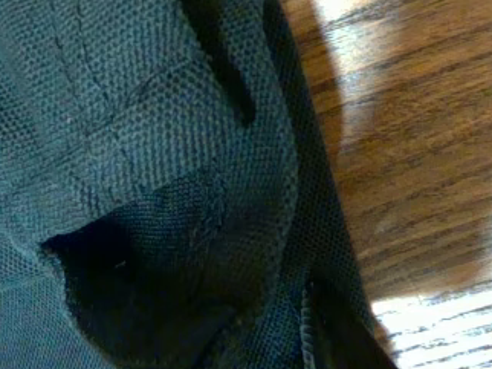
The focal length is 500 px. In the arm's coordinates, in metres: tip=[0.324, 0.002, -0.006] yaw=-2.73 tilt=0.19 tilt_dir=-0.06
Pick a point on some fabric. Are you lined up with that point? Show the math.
Fabric: pixel (126, 235)
Going straight down, the gripper lands at: (271, 306)
Offset right in the picture ≈ -0.026 m
Offset up in the picture ≈ 0.016 m
Picture right, in the arm's axes = (cos(yaw), sin(yaw)) = (cos(-2.73), sin(-2.73)) = (-0.916, -0.400)
Picture up, in the arm's axes = (-sin(yaw), cos(yaw)) = (0.400, -0.916)
Move = offset right × picture right + offset up × picture up = -0.026 × (-0.916, -0.400) + 0.016 × (0.400, -0.916) = (0.030, -0.004) m
Goal = tip + move = (0.324, 0.002) + (0.030, -0.004) = (0.354, -0.002) m
Length of the move = √(0.030² + (-0.004)²) = 0.030 m
Lined up (within 0.02 m)? 0.030 ≥ 0.02, so no
